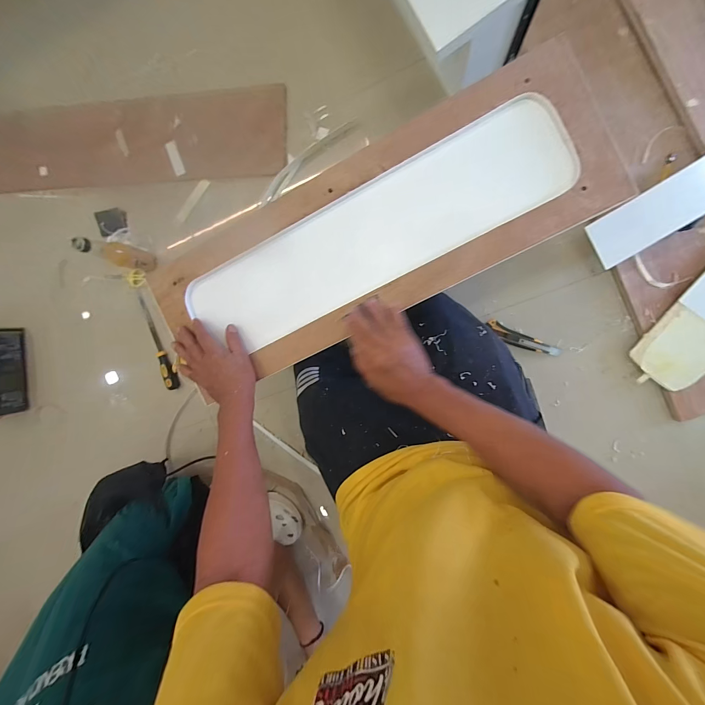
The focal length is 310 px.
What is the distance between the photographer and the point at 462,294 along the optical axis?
69.7 centimetres

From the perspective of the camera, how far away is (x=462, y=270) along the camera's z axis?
460 millimetres

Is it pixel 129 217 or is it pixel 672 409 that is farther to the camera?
pixel 129 217

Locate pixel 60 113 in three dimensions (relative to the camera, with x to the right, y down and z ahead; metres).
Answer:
(-0.755, -0.618, 0.791)

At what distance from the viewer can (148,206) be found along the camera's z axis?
784mm

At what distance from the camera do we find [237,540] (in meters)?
0.329

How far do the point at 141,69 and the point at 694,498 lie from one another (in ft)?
5.379

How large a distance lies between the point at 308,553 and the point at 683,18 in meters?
1.442

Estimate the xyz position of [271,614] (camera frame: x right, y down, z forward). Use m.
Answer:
(-0.077, 0.249, 0.291)

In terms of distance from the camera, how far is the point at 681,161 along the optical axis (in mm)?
626

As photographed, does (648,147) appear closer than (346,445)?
No

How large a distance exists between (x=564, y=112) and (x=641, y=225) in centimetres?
38.0

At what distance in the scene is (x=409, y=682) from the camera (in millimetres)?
181

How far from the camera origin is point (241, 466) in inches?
15.22

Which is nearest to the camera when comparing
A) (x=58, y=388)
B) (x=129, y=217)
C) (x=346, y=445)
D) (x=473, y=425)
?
(x=473, y=425)

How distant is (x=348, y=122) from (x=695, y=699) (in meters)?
0.918

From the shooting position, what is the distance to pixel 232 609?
0.270 m

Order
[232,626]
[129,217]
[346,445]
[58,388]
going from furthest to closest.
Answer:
[58,388], [129,217], [346,445], [232,626]

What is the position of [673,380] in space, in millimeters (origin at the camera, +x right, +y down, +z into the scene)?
(693, 61, 660)

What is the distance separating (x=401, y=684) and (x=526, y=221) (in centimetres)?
51.5

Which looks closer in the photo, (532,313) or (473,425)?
(473,425)

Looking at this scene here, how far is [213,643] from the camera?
24.4 cm

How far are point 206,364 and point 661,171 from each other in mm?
969
